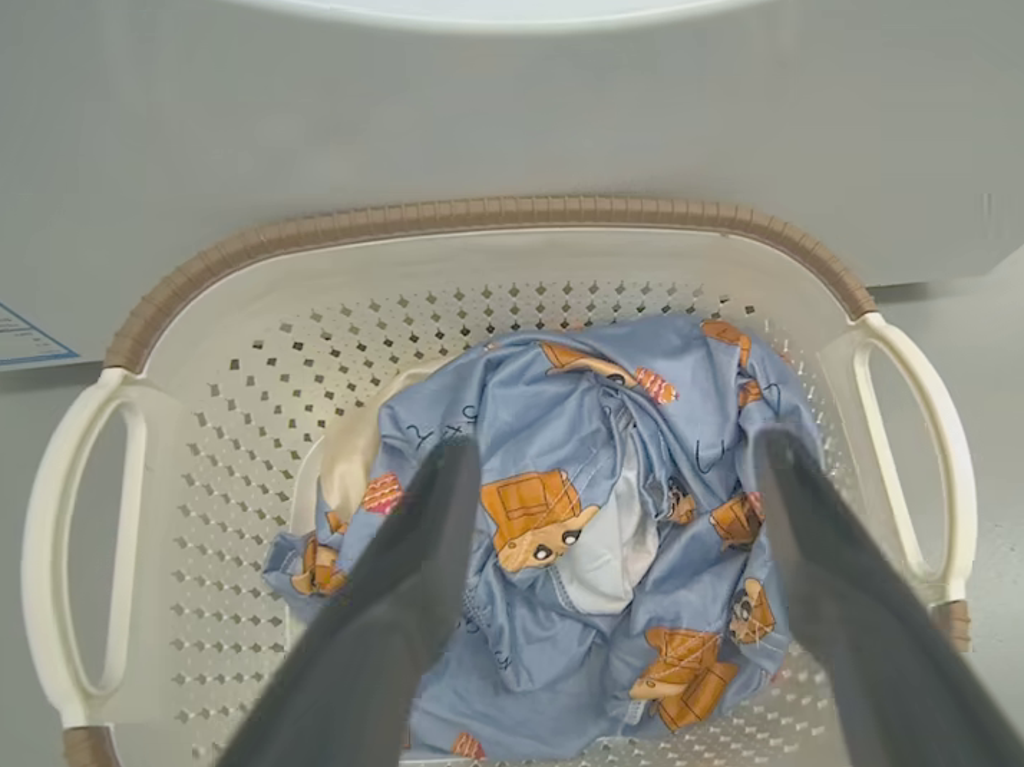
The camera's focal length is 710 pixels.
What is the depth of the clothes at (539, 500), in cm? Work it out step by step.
Actual size ≈ 16.8 cm
Endpoints: (501, 337), (597, 740)
Size in the image = sqrt((597 - 501)^2 + (740 - 337)^2) = 414 px
Distance = focal length * actual size / size in the image = 710 * 16.8 / 414 = 28.8 cm
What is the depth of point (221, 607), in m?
0.263
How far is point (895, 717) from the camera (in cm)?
6.3
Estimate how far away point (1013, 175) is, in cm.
31.1
